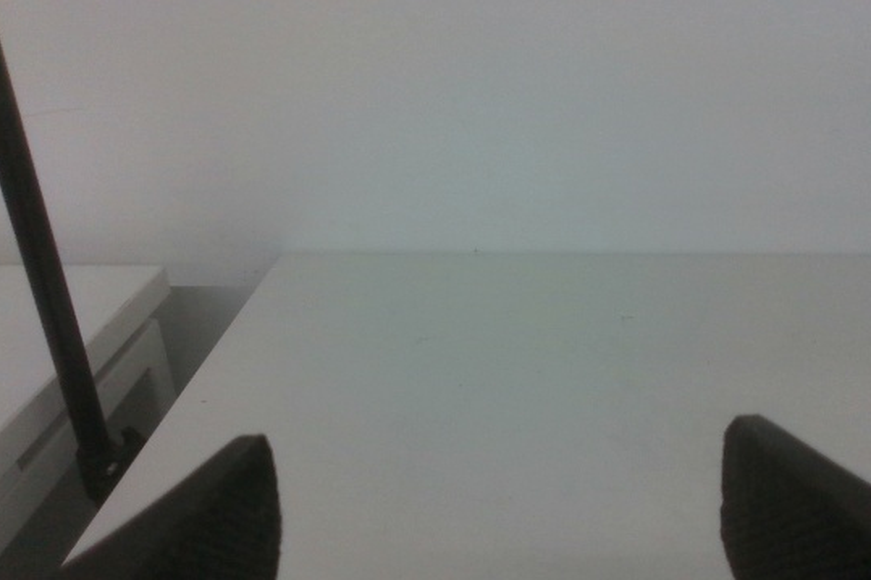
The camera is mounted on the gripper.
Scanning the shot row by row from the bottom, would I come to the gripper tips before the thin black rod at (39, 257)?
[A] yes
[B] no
[A] yes
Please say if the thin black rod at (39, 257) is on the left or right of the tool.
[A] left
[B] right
[A] left
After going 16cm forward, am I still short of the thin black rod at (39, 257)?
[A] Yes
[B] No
[A] Yes
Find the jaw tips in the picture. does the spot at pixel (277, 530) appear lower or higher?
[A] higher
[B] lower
[B] lower
